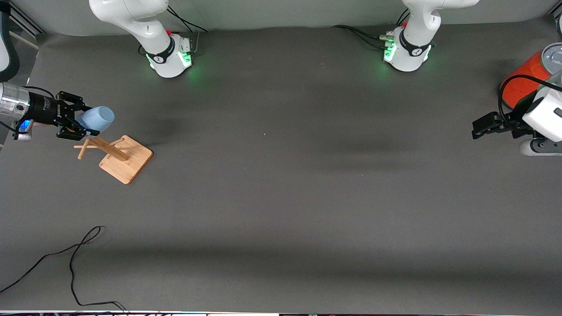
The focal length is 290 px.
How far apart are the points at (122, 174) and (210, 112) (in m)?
0.416
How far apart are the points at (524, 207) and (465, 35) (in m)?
0.773
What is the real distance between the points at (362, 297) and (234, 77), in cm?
98.6
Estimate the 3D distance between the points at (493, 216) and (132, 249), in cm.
127.0
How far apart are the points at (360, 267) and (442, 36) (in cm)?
106.3
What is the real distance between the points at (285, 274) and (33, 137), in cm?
118.7
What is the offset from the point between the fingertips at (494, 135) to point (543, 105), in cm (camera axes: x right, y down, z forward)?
-7.1, -3.2, -20.2
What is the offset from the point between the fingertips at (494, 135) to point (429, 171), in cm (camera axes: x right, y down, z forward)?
6.0, 10.4, 40.4
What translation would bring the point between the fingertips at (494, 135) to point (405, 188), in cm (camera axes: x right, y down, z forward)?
-3.6, 16.6, 38.6
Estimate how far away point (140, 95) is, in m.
1.242
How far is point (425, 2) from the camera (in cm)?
92.2
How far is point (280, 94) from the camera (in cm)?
120.7
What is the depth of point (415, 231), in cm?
99.4
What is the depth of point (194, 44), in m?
1.314
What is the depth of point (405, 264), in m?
0.958
